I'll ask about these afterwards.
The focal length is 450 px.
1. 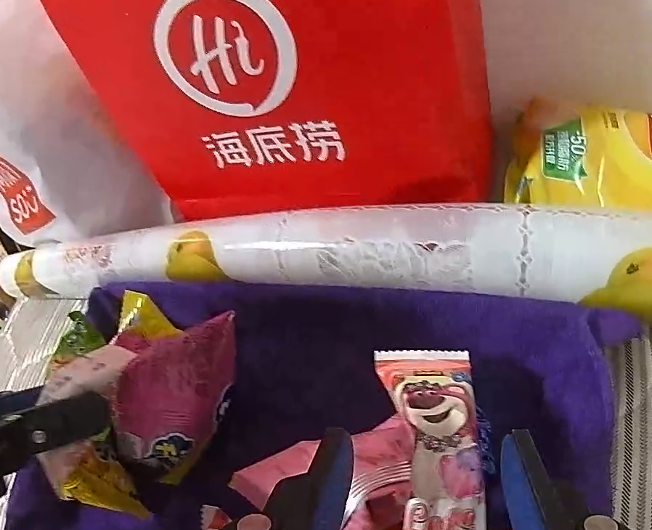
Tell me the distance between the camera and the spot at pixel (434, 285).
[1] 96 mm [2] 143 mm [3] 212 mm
3
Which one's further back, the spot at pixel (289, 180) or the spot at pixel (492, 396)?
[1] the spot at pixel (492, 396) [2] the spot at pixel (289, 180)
2
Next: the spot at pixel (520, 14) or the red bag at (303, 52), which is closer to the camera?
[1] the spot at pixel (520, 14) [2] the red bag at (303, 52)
2
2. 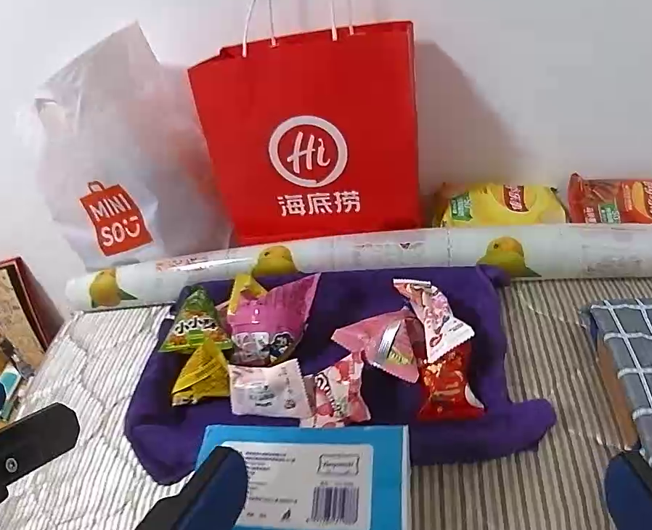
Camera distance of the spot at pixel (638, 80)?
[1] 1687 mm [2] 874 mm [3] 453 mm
3
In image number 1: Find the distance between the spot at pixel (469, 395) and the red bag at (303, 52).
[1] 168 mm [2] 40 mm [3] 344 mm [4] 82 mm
1
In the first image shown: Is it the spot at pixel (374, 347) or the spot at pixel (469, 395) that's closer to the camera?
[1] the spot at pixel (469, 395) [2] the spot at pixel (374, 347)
1
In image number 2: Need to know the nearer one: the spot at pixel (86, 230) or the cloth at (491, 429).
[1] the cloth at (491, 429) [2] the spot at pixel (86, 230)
1
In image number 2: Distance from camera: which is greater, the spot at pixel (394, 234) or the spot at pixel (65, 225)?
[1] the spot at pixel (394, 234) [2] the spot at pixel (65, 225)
2
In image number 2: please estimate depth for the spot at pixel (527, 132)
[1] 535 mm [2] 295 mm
1
